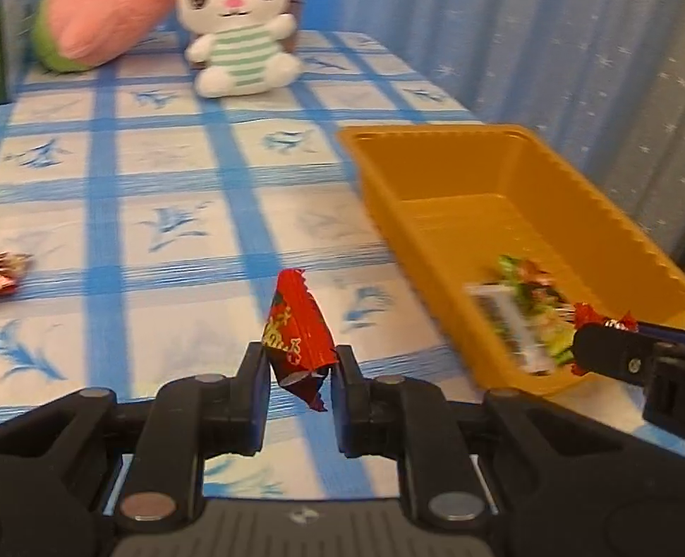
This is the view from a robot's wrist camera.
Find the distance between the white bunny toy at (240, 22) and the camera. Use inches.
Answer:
20.2 inches
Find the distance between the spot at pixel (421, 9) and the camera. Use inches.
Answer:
32.2 inches
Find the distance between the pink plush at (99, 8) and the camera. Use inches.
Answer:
19.8 inches
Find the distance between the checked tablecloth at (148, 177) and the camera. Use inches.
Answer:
17.0 inches
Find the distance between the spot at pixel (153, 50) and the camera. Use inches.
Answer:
25.5 inches
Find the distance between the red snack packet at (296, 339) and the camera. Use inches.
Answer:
5.4 inches
